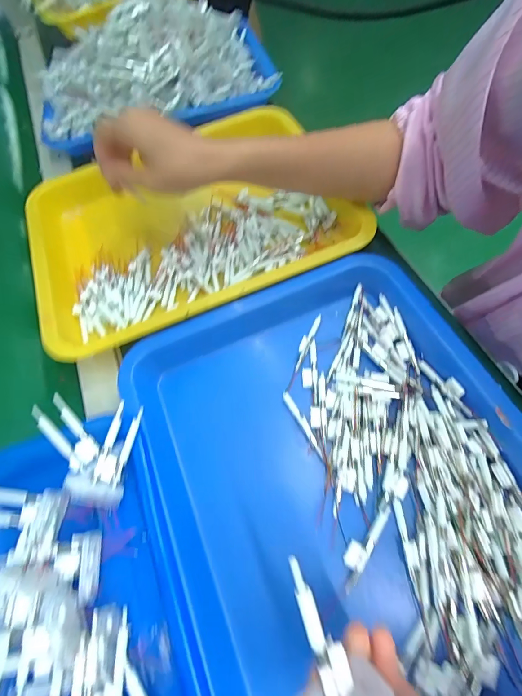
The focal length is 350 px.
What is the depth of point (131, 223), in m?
0.371
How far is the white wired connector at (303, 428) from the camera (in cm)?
28.0
